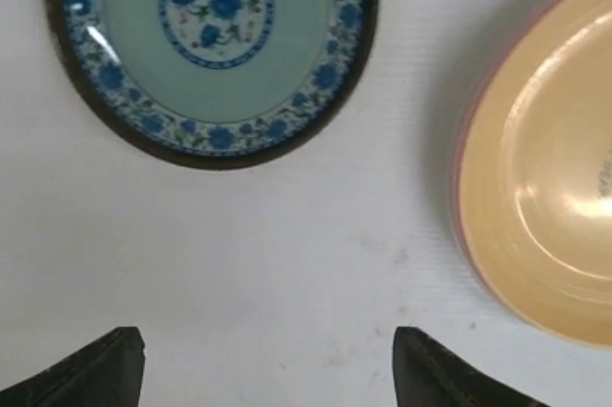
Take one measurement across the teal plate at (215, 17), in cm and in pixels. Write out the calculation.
Physical size ≈ 14.7 cm
Edge pixels: (53, 31), (373, 31)
Size in the image = 373 - 53 = 320 px
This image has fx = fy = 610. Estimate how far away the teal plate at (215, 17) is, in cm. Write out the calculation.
Distance = focal length · physical size / size in the image = 610 · 14.7 / 320 = 28.0 cm
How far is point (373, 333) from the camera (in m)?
0.363
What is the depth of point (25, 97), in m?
0.308
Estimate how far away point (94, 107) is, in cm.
28.6
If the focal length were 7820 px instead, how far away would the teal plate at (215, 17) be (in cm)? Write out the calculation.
Distance = focal length · physical size / size in the image = 7820 · 14.7 / 320 = 359.2 cm
